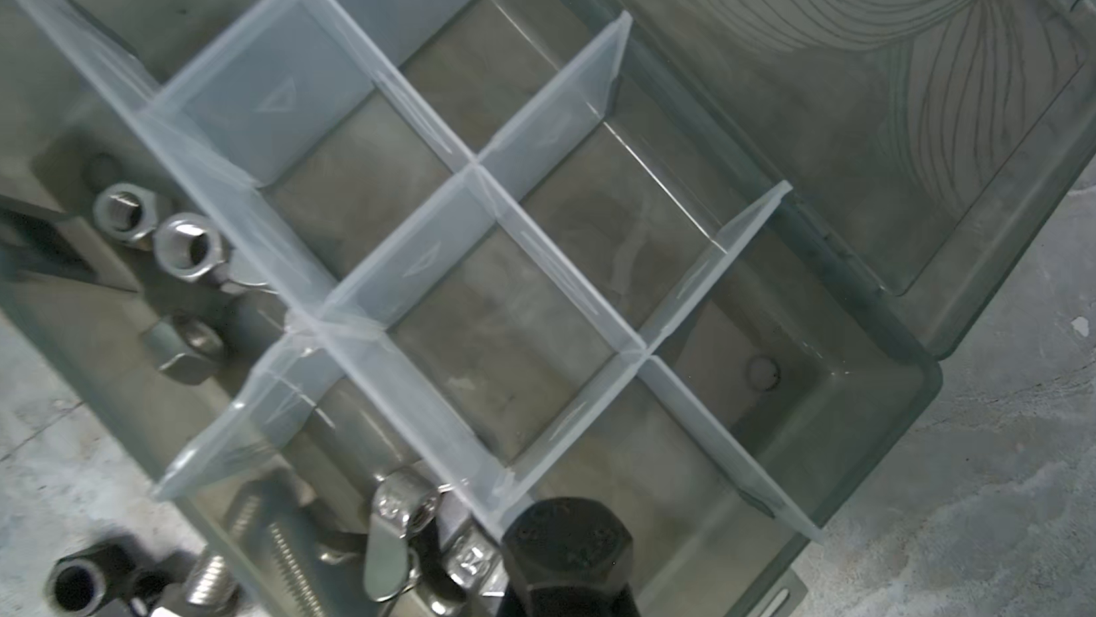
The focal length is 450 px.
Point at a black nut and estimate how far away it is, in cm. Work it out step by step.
Pixel: (89, 576)
Opposite edges: (69, 556), (106, 602)
Size in the image = √((106 - 69)² + (602 - 556)²) = 59 px
Actual size ≈ 2.1 cm
Depth = focal length · actual size / size in the image = 450 · 2.1 / 59 = 16.0 cm
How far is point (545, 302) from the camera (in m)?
0.18
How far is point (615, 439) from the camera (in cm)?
18.1
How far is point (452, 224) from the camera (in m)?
0.15
